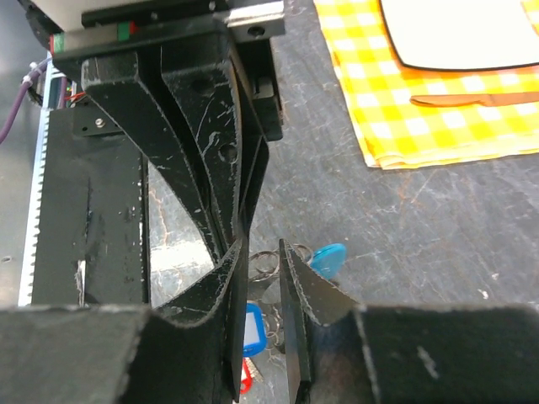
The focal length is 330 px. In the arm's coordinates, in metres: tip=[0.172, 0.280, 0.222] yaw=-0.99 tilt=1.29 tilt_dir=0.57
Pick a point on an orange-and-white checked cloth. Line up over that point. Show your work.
Orange-and-white checked cloth: at (401, 135)
Spot straight below the gripper: (260, 306)
Error right in the image ≈ 0.175 m
Error up in the image ≈ 0.203 m
Image right, in the arm's axes = (cos(yaw), sin(yaw)) = (cos(-0.99), sin(-0.99)) = (0.549, -0.836)
Image up, in the arm's axes = (-sin(yaw), cos(yaw)) = (0.836, 0.549)
Move = error right × image right + error up × image up = 0.175 × (0.549, -0.836) + 0.203 × (0.836, 0.549) = (0.266, -0.035) m
New position = tip + move = (0.172, 0.280) + (0.266, -0.035) = (0.438, 0.245) m
Distance to move = √(0.266² + (-0.035)²) = 0.268 m
Already lined up (within 0.02 m)? 0.268 ≥ 0.02, so no
